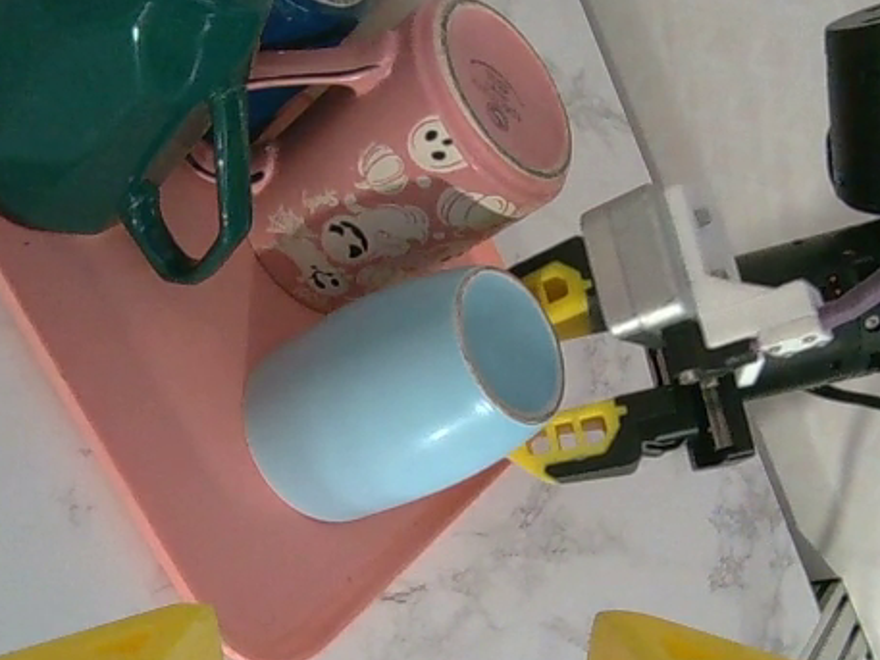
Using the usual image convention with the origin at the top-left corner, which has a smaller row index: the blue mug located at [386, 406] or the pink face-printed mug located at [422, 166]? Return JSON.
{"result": "the pink face-printed mug"}
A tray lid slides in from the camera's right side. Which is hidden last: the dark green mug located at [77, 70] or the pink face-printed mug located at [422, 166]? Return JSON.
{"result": "the dark green mug"}
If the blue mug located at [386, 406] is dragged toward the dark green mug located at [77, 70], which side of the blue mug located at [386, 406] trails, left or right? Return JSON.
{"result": "right"}
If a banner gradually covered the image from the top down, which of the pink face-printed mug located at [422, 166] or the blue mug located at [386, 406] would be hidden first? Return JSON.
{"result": "the pink face-printed mug"}
